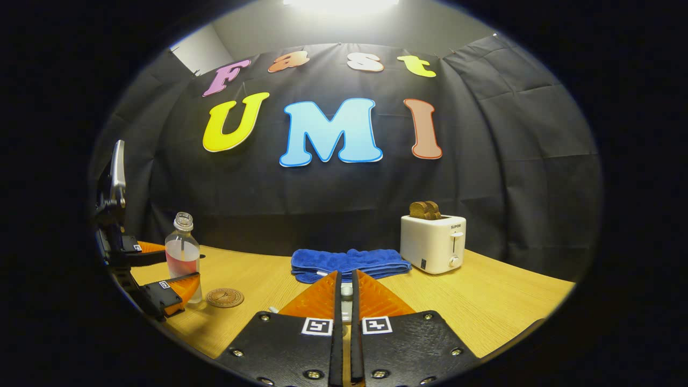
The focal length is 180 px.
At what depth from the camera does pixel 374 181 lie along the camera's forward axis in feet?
2.024

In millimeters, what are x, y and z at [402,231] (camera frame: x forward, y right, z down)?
(558, 197, 130)

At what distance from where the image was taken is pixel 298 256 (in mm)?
502

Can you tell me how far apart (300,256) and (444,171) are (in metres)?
0.667

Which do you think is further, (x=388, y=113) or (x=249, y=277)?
(x=388, y=113)

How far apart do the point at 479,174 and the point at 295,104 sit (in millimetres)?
861

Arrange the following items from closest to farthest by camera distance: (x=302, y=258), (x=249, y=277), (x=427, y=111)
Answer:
(x=249, y=277) < (x=302, y=258) < (x=427, y=111)

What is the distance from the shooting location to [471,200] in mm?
580

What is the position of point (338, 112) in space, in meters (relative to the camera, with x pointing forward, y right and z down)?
(0.630, -0.029, -0.399)

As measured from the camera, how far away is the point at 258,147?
60.9cm

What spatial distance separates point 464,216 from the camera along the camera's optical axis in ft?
1.966

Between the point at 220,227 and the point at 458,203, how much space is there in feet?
3.388

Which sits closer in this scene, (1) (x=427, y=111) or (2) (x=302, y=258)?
(2) (x=302, y=258)

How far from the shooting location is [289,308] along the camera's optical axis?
0.257 feet

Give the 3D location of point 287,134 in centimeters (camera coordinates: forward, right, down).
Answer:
(61.9, -23.0, -28.7)

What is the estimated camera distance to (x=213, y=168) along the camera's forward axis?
590 millimetres

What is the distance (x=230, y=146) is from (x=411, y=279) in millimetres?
827

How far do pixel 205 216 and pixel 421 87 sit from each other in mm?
1289

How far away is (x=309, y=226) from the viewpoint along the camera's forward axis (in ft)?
1.990

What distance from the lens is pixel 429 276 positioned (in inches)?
14.71

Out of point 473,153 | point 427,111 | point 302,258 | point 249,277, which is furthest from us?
point 427,111

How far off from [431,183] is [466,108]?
501 mm

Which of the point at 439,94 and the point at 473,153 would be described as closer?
the point at 473,153
